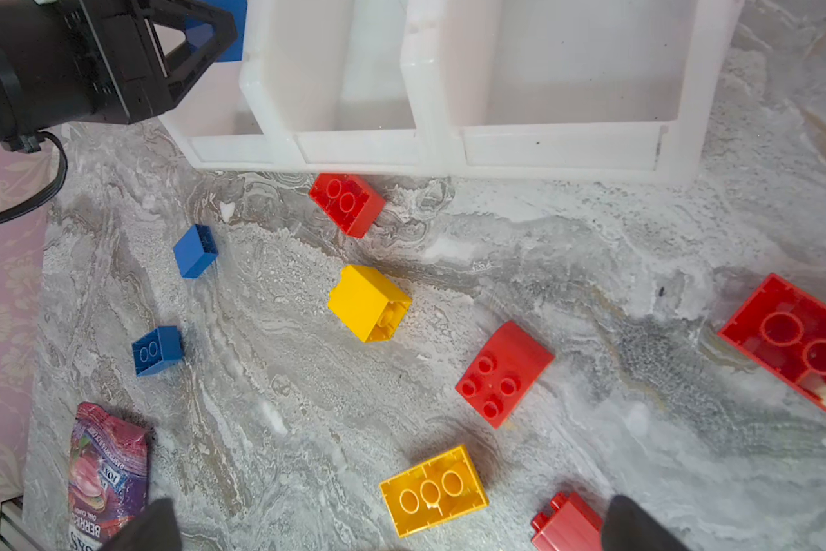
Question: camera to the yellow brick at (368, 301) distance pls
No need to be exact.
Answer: 28 cm

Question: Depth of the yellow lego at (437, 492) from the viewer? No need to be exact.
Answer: 26 cm

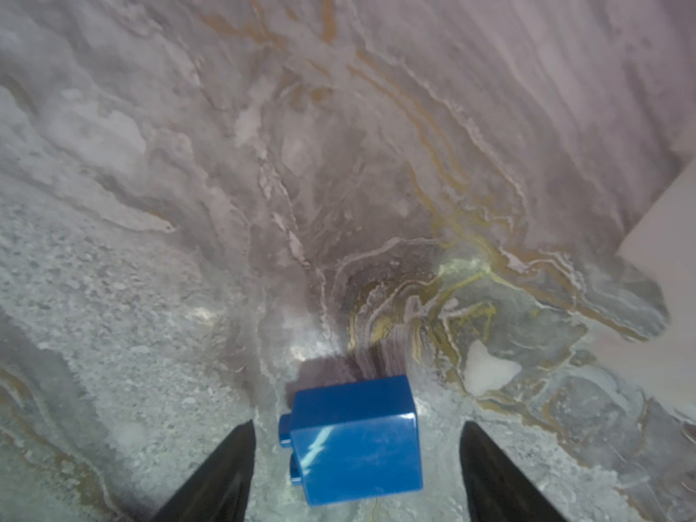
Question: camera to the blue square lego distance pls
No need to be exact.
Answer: 9 cm

